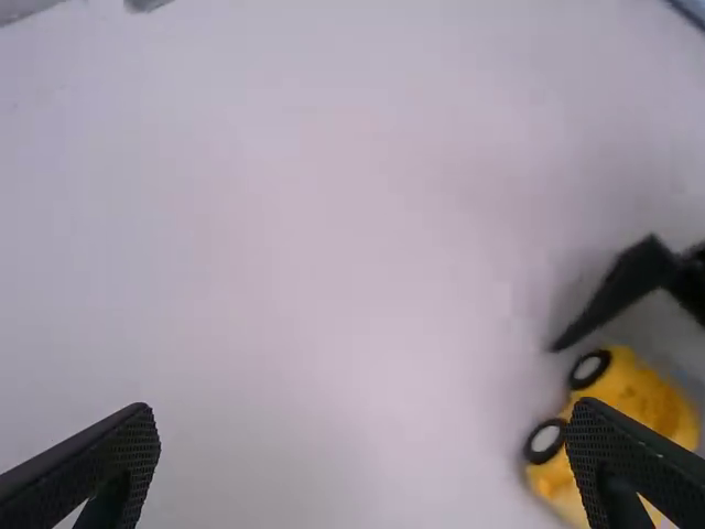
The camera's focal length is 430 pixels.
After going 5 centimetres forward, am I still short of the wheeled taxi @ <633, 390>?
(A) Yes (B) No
A
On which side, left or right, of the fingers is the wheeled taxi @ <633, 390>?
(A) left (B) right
B
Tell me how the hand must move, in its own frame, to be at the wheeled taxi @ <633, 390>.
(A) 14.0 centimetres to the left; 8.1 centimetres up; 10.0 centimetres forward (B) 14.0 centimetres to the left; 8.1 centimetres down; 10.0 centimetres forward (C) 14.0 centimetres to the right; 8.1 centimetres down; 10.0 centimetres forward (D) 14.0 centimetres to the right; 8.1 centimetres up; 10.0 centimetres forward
C
